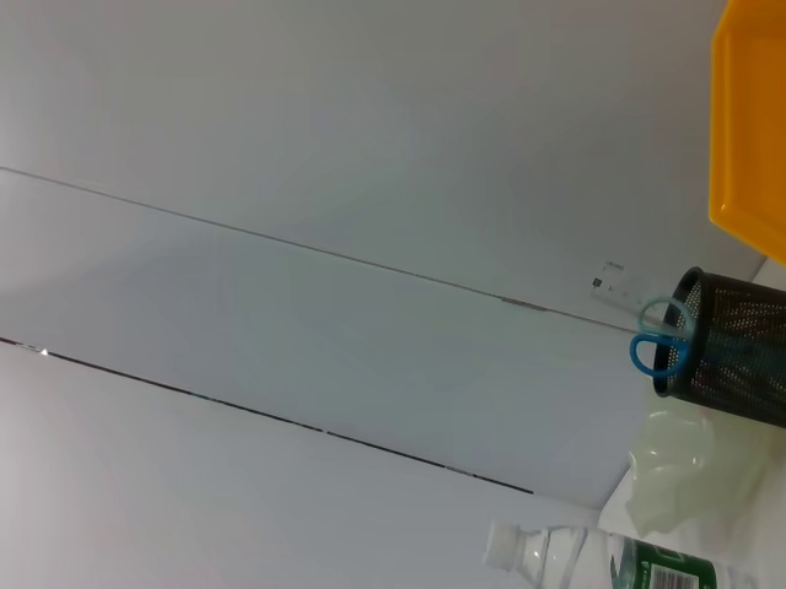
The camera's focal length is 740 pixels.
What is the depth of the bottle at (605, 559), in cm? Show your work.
Real size: about 15.5 cm
Edge pixels: (485, 554), (717, 564)
Size in pixels = sqrt((717 - 485)^2 + (564 - 554)^2) = 232 px
Depth = focal length * real size / size in pixels = 740 * 15.5 / 232 = 49.4 cm
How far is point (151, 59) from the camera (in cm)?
67.3
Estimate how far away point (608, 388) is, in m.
0.84
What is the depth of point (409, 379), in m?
0.94
